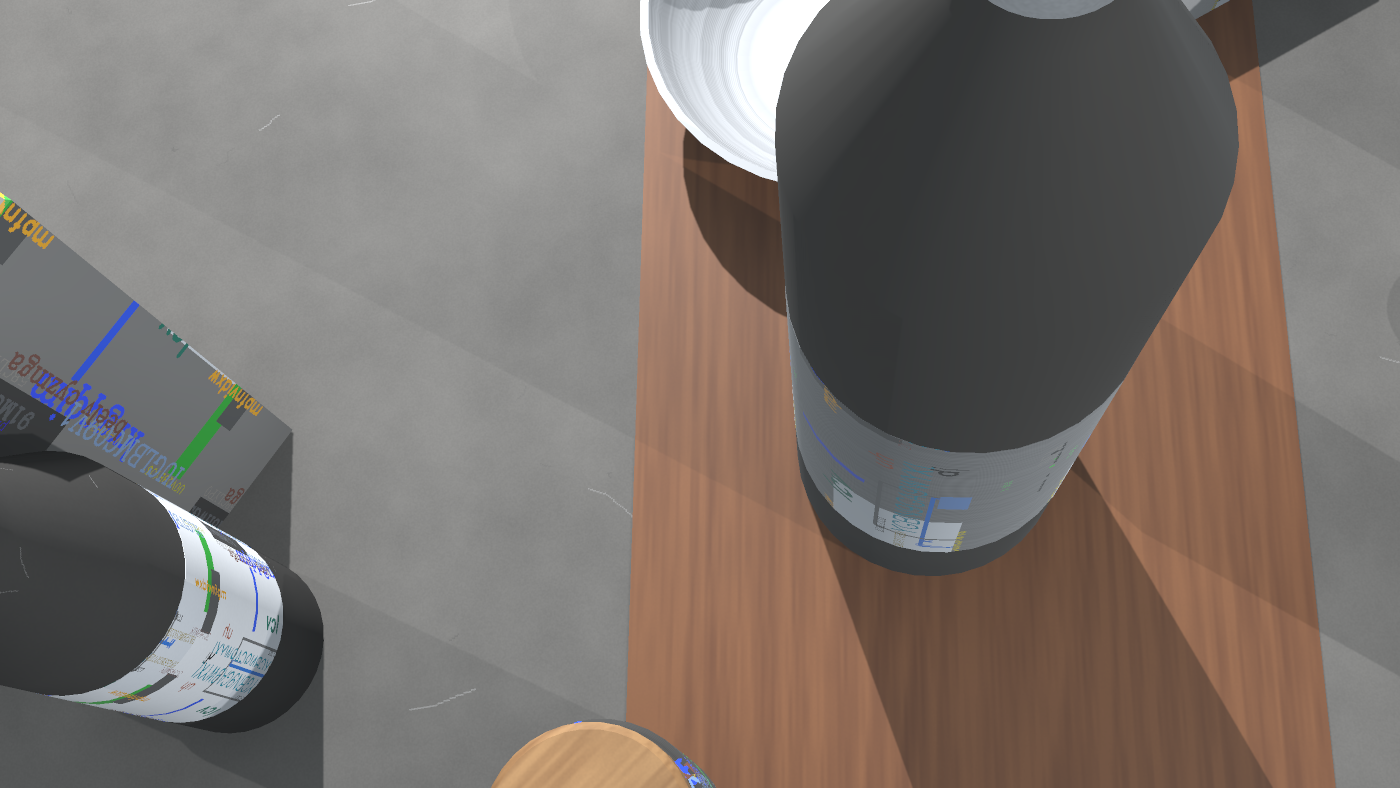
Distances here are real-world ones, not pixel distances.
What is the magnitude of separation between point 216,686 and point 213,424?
0.088 meters

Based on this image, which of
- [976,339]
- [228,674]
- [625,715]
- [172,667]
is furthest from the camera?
[625,715]

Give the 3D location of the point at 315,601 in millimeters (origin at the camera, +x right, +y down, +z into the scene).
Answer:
(-131, 71, 508)

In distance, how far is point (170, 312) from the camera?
54.7cm

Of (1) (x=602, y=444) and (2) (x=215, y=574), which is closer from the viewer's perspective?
(2) (x=215, y=574)

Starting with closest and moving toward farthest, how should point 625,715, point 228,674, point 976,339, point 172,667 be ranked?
point 976,339 < point 172,667 < point 228,674 < point 625,715

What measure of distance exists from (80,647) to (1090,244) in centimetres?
25.8

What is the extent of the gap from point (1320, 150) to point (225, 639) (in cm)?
40.2

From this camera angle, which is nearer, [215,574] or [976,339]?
[976,339]

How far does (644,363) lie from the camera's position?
1.725ft

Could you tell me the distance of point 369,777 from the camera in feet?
1.610

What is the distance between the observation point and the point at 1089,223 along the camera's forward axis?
0.256 m

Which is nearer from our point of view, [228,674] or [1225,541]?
[228,674]

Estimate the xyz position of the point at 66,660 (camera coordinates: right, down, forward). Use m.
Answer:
(-0.154, 0.065, 0.364)

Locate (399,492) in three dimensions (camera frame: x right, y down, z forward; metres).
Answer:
(-0.104, 0.034, 0.519)

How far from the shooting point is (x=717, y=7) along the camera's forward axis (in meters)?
0.552

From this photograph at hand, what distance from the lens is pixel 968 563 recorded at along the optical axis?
48.1 cm

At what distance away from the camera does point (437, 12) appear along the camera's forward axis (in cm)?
57.7

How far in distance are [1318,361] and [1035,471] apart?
0.596ft

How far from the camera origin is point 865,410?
344mm

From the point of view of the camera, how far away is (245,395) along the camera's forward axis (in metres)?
0.487

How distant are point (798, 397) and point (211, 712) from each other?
0.206 meters

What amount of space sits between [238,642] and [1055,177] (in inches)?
11.44
